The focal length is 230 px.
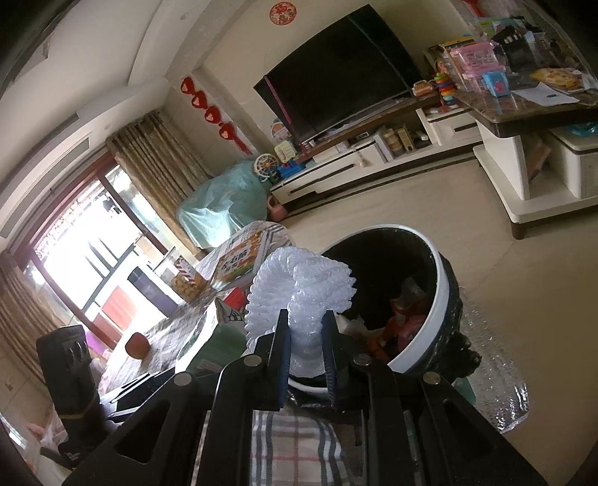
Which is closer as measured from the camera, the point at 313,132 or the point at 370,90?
the point at 370,90

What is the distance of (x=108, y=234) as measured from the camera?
249.5cm

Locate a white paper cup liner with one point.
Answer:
(299, 292)

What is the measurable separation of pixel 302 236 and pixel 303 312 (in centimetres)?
166.1

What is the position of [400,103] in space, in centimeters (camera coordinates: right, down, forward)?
(64.8, -102.5, 119.3)

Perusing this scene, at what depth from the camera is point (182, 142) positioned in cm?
247.7

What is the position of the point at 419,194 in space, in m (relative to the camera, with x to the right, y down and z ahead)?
(0.687, -0.363, 1.200)

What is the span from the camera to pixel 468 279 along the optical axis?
25.68 inches

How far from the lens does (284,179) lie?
2.071m

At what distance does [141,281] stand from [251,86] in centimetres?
203.8

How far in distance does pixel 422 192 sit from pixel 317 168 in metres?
0.887

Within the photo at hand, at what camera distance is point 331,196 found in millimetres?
1912

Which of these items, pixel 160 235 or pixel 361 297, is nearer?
pixel 361 297

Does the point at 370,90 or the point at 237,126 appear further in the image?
the point at 237,126

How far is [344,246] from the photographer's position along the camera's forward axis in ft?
0.967

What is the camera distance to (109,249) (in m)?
2.507

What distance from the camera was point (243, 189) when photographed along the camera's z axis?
2.091 meters

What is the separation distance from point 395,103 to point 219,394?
1.736m
